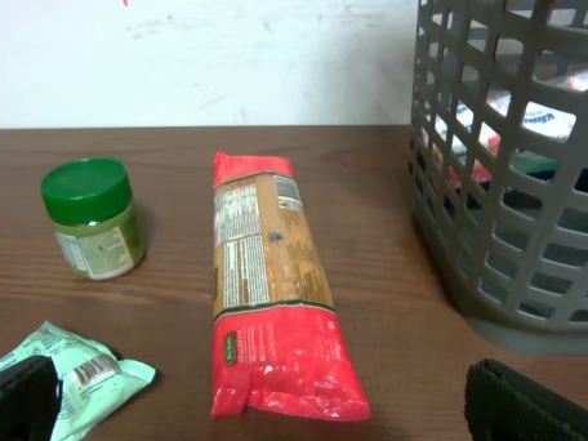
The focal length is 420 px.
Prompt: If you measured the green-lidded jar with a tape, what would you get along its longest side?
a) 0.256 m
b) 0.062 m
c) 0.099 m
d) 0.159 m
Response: c

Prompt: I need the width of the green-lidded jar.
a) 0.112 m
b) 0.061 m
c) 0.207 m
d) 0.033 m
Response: b

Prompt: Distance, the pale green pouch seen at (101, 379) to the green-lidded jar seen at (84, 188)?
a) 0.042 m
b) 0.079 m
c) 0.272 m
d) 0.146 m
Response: d

